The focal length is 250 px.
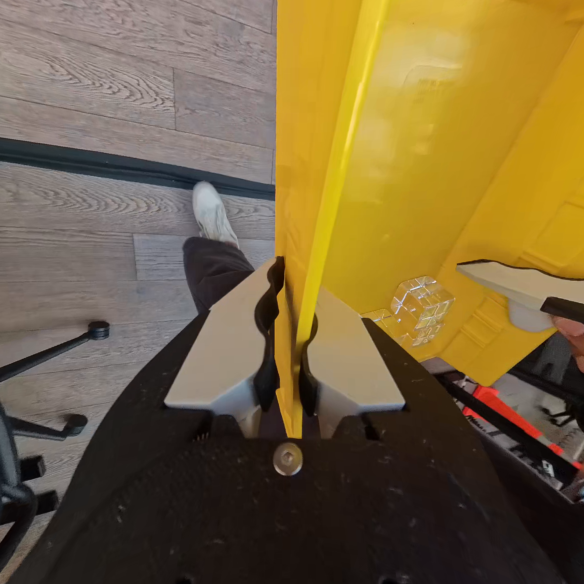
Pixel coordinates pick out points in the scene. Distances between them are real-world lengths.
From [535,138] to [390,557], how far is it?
262 millimetres

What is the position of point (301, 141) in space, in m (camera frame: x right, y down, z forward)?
(0.004, -0.054, 0.087)

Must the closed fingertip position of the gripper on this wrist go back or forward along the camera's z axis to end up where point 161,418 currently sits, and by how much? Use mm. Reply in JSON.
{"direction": "back", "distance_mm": 91}

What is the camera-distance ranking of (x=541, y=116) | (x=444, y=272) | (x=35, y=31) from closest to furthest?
1. (x=541, y=116)
2. (x=444, y=272)
3. (x=35, y=31)

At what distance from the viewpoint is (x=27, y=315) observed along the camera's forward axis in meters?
0.802

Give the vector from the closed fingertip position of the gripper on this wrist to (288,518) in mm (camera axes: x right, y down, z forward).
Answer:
(-1, 54, -110)

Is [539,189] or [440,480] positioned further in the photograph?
[539,189]

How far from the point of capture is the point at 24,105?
66.4cm

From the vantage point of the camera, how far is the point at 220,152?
867 millimetres

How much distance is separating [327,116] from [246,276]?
1.558 feet

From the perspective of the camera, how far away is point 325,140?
0.068 meters

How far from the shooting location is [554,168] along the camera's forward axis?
17.2 cm

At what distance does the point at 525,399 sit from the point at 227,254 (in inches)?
131.66

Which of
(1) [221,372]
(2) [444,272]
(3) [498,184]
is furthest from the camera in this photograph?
(2) [444,272]

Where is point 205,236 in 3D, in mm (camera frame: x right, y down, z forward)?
(-309, -199, 874)

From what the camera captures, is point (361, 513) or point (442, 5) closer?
point (361, 513)

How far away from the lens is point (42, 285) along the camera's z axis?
793 millimetres

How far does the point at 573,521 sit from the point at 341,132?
347mm

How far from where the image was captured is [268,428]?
10.22 inches

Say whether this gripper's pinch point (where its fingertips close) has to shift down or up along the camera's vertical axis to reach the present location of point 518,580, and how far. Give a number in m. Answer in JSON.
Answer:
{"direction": "down", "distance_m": 0.058}

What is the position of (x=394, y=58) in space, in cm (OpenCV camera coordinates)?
(5.5, -12.7, 13.3)

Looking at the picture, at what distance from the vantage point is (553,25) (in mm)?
146

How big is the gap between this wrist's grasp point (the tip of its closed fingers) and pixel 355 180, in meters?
0.075

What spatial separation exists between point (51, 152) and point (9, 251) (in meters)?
0.323

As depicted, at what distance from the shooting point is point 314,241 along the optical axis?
0.251ft

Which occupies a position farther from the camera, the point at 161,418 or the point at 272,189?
the point at 272,189

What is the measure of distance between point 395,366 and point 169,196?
3.172 feet
